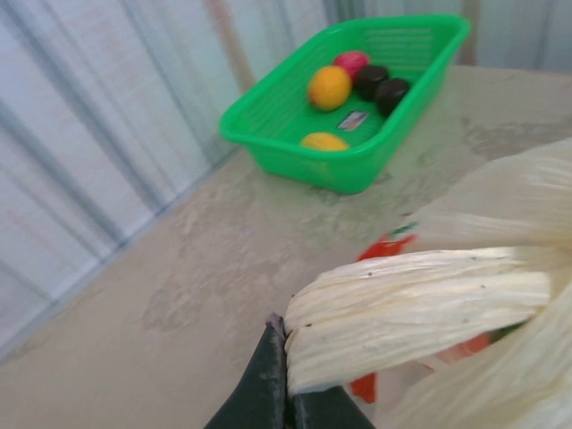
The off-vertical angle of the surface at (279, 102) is 10°.
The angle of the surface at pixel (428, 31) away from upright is 9°.
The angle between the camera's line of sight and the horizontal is 43°.
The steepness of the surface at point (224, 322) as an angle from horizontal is 0°.
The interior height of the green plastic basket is 0.092 metres.
